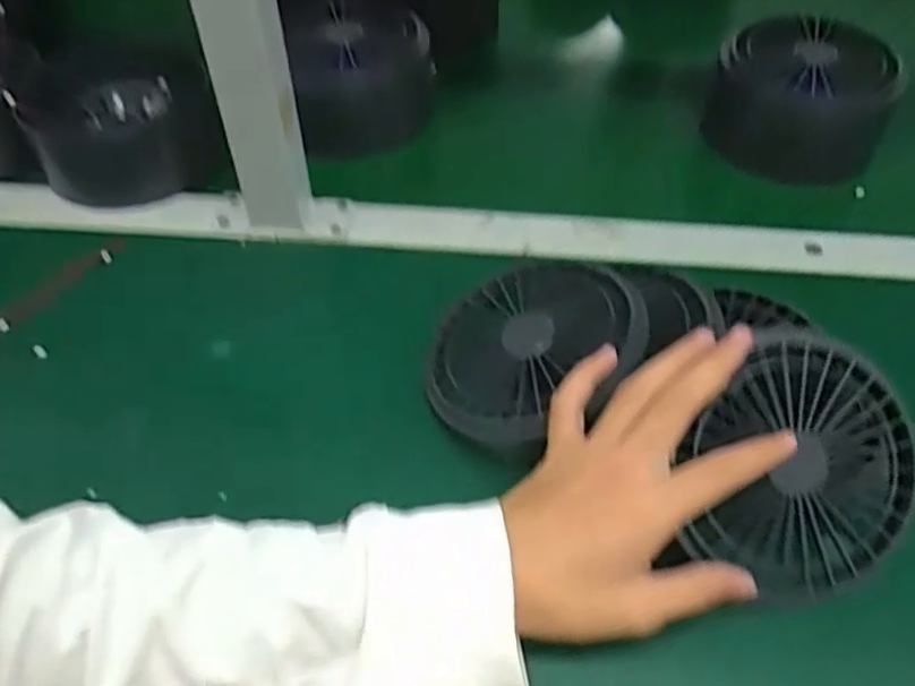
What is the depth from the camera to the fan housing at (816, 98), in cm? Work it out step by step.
Opposite edges: (706, 100), (899, 98)
True size parallel to the image plane: about 15.7 cm
Size in the image = sqrt((899 - 706)^2 + (100 - 98)^2) = 193 px
Focal length: about 750 px
Distance = focal length * true size / size in the image = 750 * 15.7 / 193 = 61.0 cm
